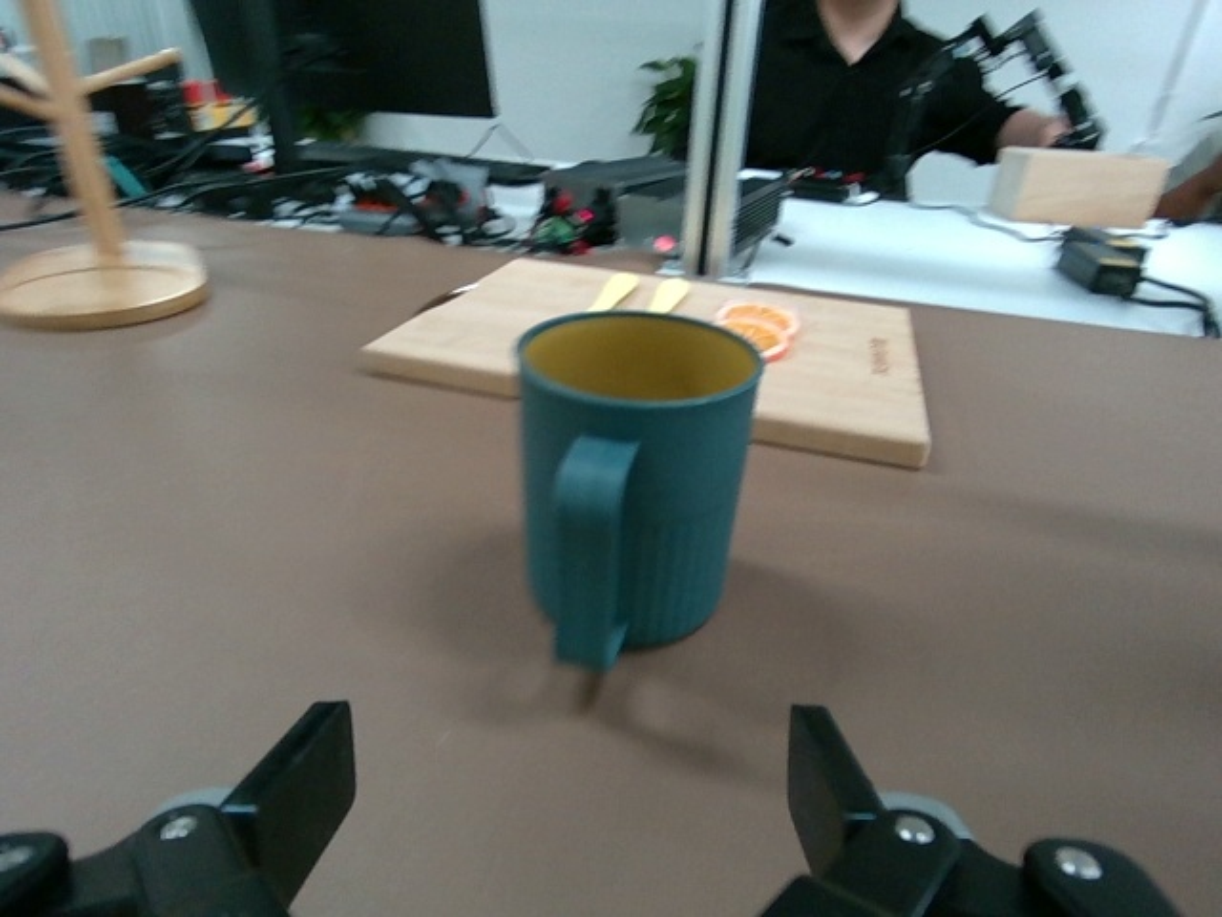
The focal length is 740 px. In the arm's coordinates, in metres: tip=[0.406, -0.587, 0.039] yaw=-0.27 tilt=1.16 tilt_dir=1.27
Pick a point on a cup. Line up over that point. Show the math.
Cup: at (638, 574)
Going straight down, the gripper lands at: (567, 870)
Error right in the picture ≈ 0.018 m
Error up in the picture ≈ 0.076 m
Picture right, in the arm's axes = (cos(yaw), sin(yaw)) = (cos(-0.27), sin(-0.27)) = (0.964, -0.267)
Picture up, in the arm's axes = (-sin(yaw), cos(yaw)) = (0.267, 0.964)
Move = error right * picture right + error up * picture up = 0.018 * (0.964, -0.267) + 0.076 * (0.267, 0.964) = (0.038, 0.068) m
New position = tip + move = (0.406, -0.587) + (0.038, 0.068) = (0.444, -0.519) m
Distance to move = sqrt(0.038^2 + 0.068^2) = 0.078 m
Already lined up (within 0.02 m)? 0.078 >= 0.02, so no
